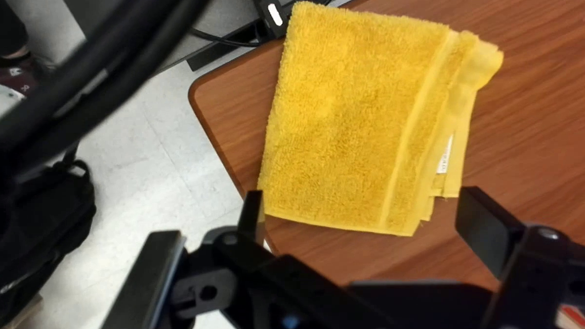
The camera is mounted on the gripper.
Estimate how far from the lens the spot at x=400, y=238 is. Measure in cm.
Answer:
That's 34.1 centimeters.
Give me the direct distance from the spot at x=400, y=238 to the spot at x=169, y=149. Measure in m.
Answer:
About 0.964 meters, straight-line.
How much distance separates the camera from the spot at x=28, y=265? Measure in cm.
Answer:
97.0 centimeters.
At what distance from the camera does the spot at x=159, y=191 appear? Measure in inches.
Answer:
That's 46.5 inches.
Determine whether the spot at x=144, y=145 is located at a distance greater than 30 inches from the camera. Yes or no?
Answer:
Yes.
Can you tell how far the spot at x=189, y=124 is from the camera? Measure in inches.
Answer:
About 45.1 inches.
